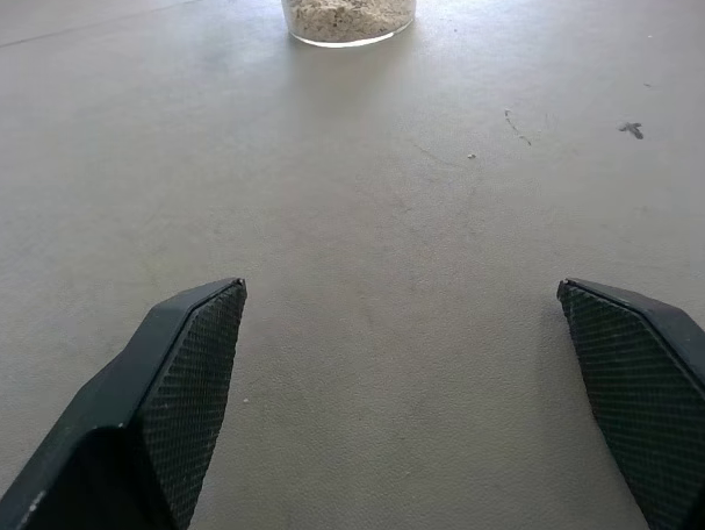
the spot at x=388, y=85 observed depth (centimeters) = 18.2
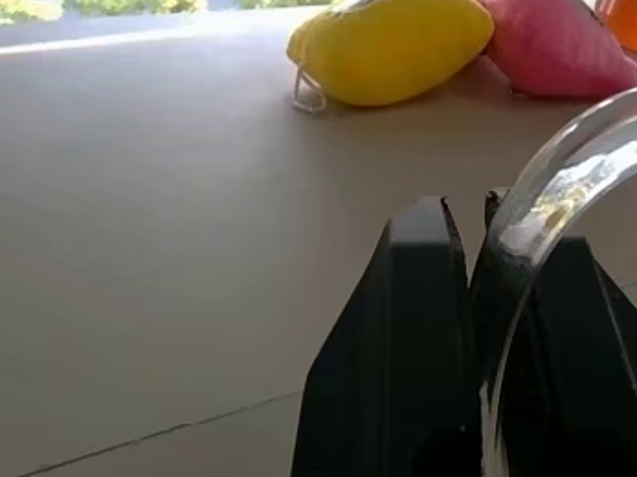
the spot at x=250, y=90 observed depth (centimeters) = 37.3
